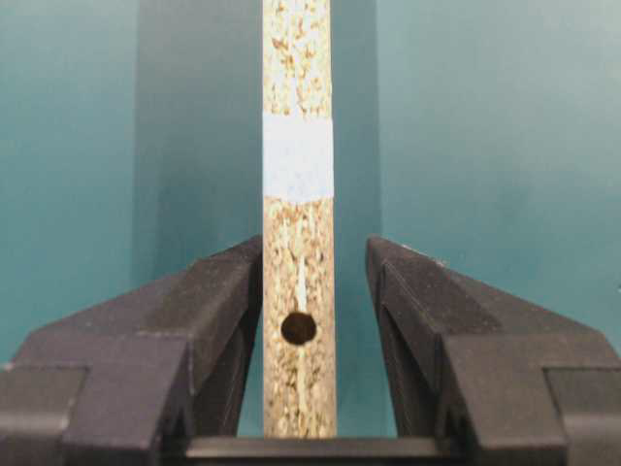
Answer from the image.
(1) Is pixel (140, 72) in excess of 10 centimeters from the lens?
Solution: yep
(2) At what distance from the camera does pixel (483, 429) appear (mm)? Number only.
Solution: 67
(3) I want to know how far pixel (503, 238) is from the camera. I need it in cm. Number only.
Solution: 18.2
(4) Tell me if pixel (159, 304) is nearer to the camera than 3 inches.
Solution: nope
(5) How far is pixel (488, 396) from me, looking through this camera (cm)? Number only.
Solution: 7.1
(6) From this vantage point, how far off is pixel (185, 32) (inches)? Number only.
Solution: 7.3
